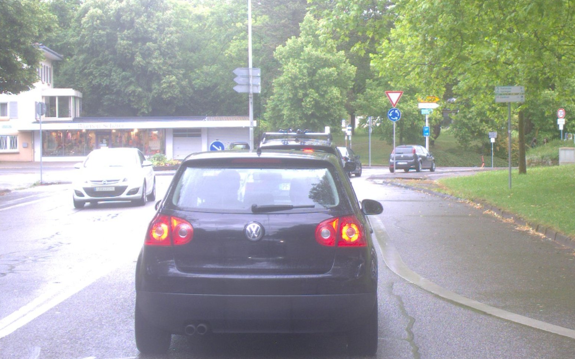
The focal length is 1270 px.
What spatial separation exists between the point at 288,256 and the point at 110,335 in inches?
96.0

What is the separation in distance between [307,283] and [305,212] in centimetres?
153

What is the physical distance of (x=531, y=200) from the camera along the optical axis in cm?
2986

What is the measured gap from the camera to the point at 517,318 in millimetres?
11475

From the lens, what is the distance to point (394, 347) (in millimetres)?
9725

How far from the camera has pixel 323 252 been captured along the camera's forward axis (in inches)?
330

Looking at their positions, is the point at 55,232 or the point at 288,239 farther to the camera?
the point at 55,232

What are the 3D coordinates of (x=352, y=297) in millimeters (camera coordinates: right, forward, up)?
(434, 8490, -785)

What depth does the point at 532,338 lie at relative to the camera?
1036 cm

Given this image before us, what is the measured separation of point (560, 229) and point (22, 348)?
47.1 ft

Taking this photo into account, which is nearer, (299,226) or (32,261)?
(299,226)

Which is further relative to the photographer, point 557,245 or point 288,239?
point 557,245

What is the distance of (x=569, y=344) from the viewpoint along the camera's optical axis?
10.1 meters

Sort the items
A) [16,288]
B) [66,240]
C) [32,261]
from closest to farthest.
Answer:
[16,288] < [32,261] < [66,240]

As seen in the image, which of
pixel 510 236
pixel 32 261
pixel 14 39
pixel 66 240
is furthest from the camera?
pixel 14 39

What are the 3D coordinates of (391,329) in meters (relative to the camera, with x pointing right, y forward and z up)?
(0.87, 10.59, -1.24)

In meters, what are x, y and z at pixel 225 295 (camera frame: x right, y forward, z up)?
(-0.40, 8.29, -0.75)

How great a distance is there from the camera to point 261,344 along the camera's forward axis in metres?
9.58

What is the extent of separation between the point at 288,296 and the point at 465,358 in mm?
1602

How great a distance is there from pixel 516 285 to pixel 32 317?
5.68 m

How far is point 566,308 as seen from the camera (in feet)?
40.3

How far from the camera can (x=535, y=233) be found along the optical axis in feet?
76.2

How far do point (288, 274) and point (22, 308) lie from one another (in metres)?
4.25
